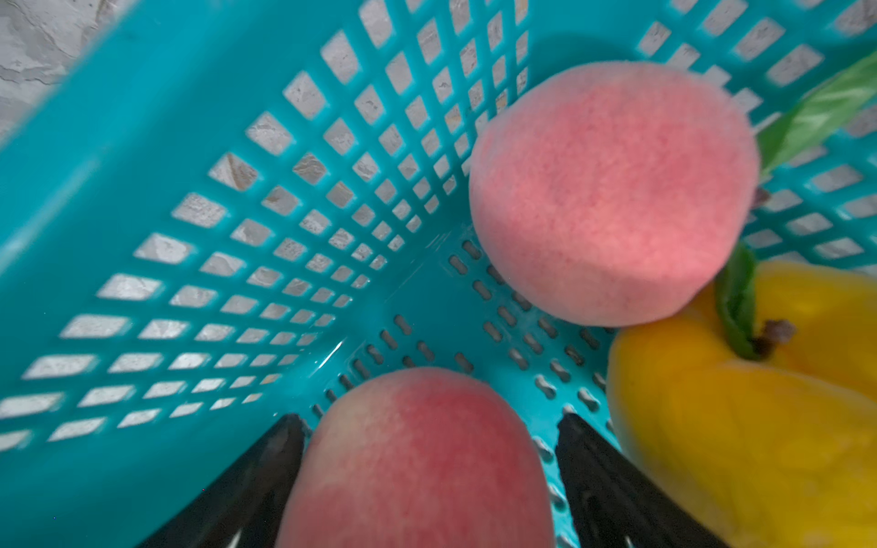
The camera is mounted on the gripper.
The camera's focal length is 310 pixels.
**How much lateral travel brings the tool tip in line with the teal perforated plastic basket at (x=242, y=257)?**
Roughly 4.9 centimeters left.

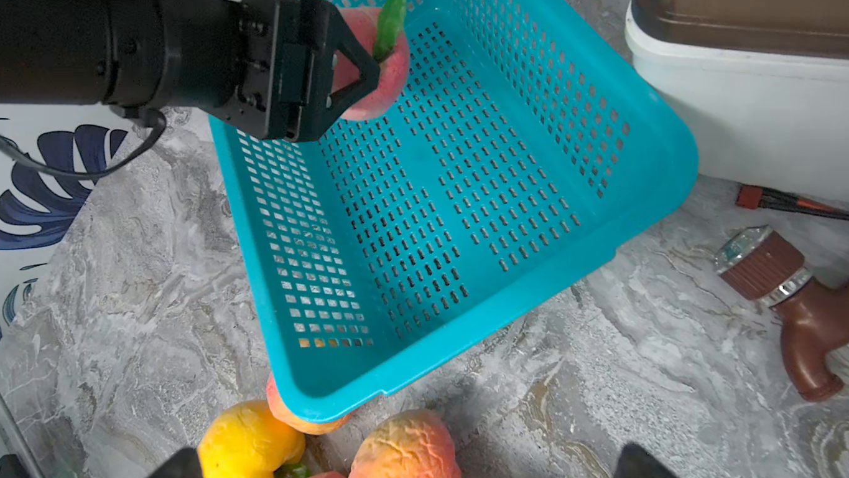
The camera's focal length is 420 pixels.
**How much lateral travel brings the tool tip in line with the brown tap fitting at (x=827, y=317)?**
Roughly 22.3 centimeters right.

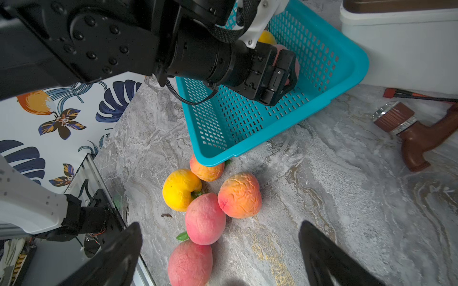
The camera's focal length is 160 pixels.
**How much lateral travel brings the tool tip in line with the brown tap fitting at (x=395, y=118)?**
Roughly 23.4 centimeters right.

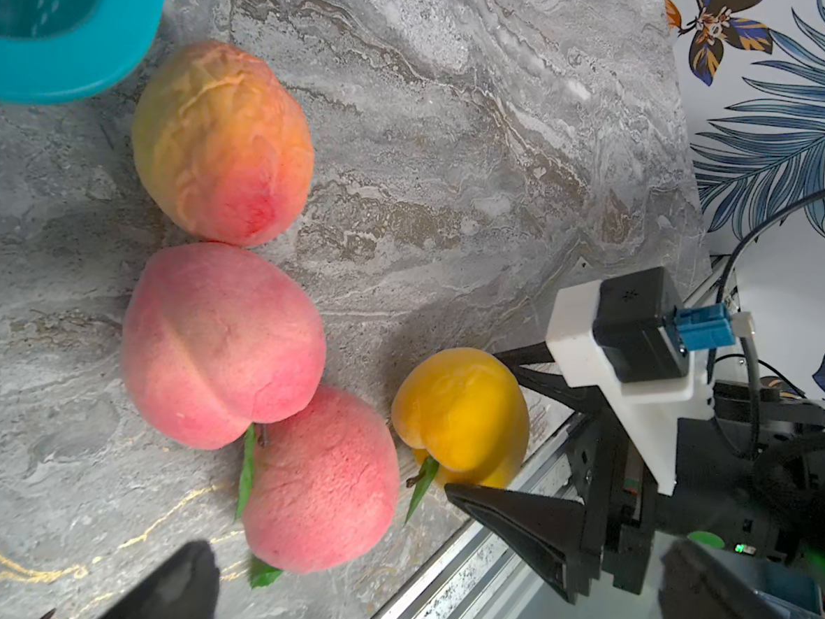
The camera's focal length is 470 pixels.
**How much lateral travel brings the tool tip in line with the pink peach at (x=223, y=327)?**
Roughly 7.6 centimeters left.

